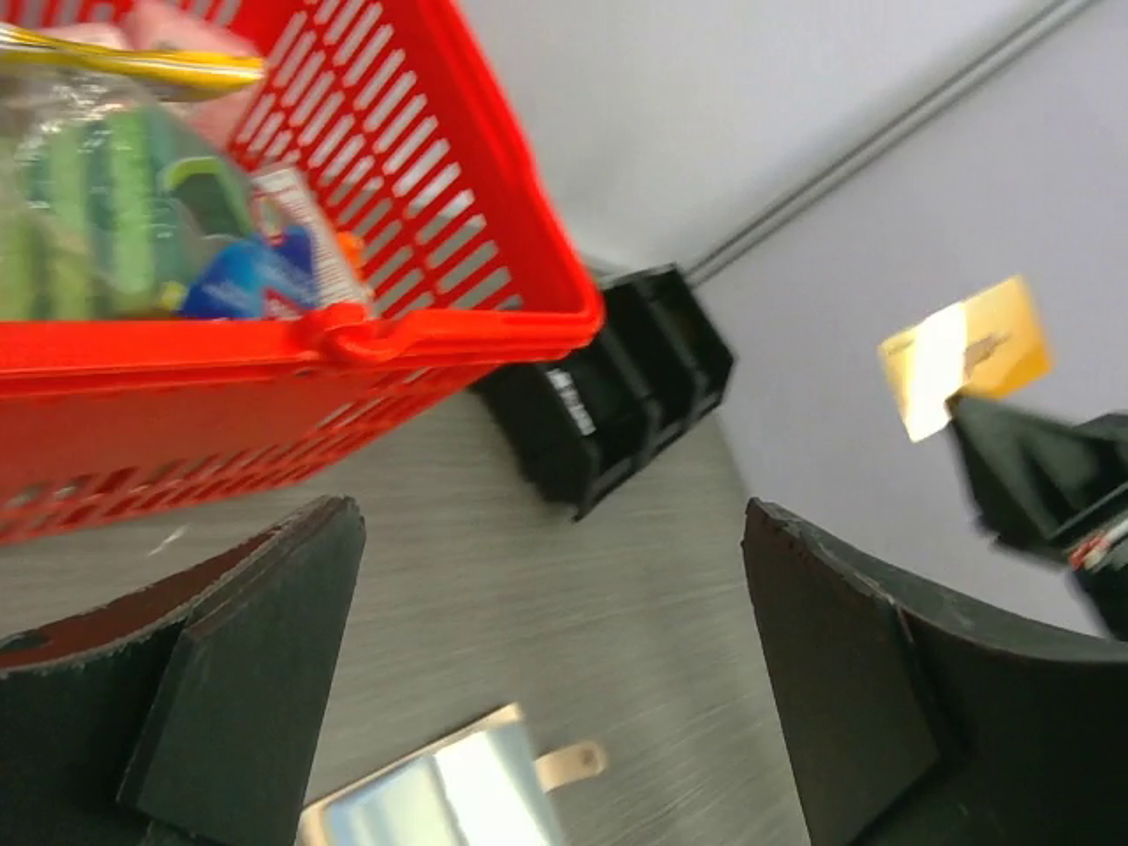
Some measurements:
Prompt: Compared to 1 in, is the gold card at pixel (980, 344) wider?
Response: Yes.

Prompt: So how long's the gold card at pixel (980, 344)? (in inches)
Response: 3.3 in.

Prompt: What's the camera depth reading for the gold card at pixel (980, 344)? (in inches)
Response: 13.4 in.

